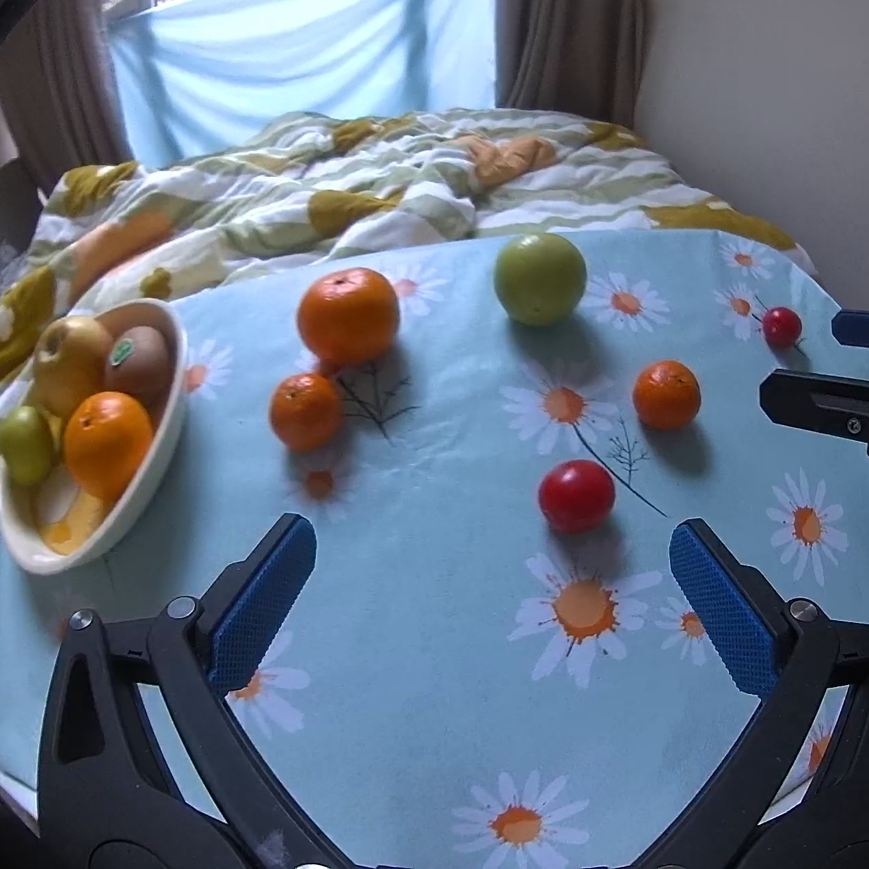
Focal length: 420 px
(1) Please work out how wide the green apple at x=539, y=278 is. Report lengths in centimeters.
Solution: Maybe 5.3 centimeters.
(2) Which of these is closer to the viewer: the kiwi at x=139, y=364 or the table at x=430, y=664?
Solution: The table is closer to the camera.
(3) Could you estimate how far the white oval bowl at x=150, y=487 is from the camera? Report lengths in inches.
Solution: It's about 6.0 inches away.
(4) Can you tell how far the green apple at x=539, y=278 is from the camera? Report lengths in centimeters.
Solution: 21.7 centimeters from the camera.
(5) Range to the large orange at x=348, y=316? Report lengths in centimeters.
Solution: That's 19.8 centimeters.
